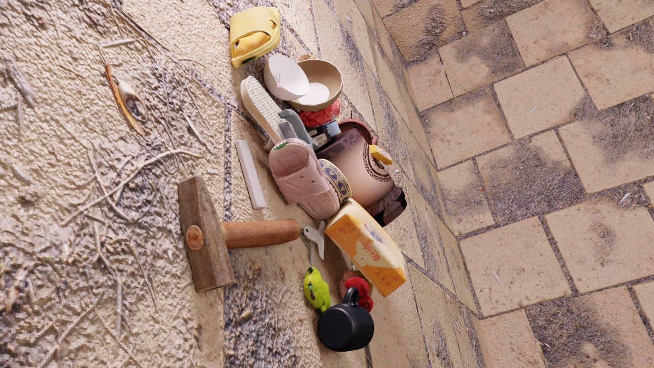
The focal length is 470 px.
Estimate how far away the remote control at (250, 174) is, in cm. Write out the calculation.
Edge pixels: (240, 139), (260, 209)
True size across the view ≈ 13.0 cm
Size in the image = √((260 − 240)² + (209 − 139)²) = 73 px
Distance from the camera = focal length × true size ÷ size in the image = 470 × 13.0 ÷ 73 = 83.7 cm
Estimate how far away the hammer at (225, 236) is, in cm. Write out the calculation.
Edge pixels: (181, 229), (300, 229)
True size across the view ≈ 19.3 cm
Size in the image = 300 − 181 = 119 px
Distance from the camera = focal length × true size ÷ size in the image = 470 × 19.3 ÷ 119 = 76.2 cm
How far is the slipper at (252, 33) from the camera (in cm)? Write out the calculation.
Edge pixels: (275, 7), (234, 66)
True size across the view ≈ 15.1 cm
Size in the image = √((275 − 234)² + (66 − 7)²) = 72 px
Distance from the camera = focal length × true size ÷ size in the image = 470 × 15.1 ÷ 72 = 98.6 cm
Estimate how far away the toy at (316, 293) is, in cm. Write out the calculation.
Edge pixels: (306, 271), (330, 307)
True size across the view ≈ 8.2 cm
Size in the image = √((330 − 306)² + (307 − 271)²) = 43 px
Distance from the camera = focal length × true size ÷ size in the image = 470 × 8.2 ÷ 43 = 89.6 cm
